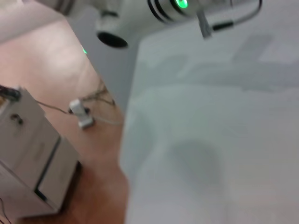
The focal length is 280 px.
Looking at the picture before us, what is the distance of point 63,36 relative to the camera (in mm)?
3351

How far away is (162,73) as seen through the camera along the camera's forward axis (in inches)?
21.32

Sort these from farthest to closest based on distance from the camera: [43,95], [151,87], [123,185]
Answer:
[43,95] → [123,185] → [151,87]

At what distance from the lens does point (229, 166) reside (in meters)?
0.337

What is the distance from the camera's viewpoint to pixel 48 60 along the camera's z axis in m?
2.934

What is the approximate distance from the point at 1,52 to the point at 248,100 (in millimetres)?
3934

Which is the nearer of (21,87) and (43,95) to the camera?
(21,87)

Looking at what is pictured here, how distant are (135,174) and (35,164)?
3.387ft

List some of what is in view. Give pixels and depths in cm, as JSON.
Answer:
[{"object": "grey cabinet", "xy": [32, 154], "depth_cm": 126.5}]

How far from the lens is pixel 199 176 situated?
0.341m

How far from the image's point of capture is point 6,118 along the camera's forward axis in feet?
3.830

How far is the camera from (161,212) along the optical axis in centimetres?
32.1

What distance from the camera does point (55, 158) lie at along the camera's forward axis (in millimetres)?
1402

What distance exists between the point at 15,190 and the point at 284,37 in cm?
117.7

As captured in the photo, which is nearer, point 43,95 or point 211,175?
point 211,175

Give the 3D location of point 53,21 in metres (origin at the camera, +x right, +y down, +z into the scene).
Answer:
(-1.373, -1.263, 3.955)

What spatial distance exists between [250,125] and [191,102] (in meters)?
0.106

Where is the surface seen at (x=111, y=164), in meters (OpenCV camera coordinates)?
(-0.222, 0.277, 1.524)
